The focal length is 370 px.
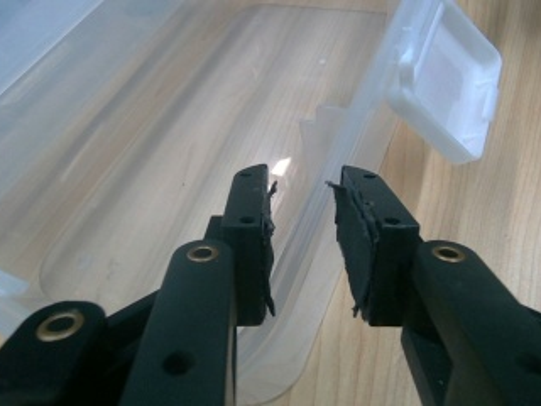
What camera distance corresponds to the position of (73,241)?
0.235m

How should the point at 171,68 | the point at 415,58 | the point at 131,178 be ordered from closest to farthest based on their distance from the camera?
the point at 415,58 → the point at 131,178 → the point at 171,68

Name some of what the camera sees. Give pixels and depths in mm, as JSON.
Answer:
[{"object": "latch", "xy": [448, 80], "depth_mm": 152}]

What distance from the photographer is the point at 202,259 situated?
0.247 feet

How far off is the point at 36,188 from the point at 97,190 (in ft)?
0.168

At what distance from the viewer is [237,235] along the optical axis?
8.2 centimetres

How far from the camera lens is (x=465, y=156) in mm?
145

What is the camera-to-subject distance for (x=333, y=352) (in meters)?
0.171

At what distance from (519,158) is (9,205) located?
1.100ft

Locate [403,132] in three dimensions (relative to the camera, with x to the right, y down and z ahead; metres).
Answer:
(0.085, -0.045, 0.232)

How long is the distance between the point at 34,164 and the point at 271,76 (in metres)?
0.193

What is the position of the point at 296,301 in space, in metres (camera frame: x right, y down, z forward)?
(0.013, 0.050, 0.187)

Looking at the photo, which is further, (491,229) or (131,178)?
(131,178)

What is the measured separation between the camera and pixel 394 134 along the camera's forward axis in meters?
0.233

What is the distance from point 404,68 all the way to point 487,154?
115mm

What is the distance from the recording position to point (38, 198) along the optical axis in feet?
0.857

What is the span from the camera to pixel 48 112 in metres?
0.314

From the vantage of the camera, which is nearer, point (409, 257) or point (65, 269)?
point (409, 257)
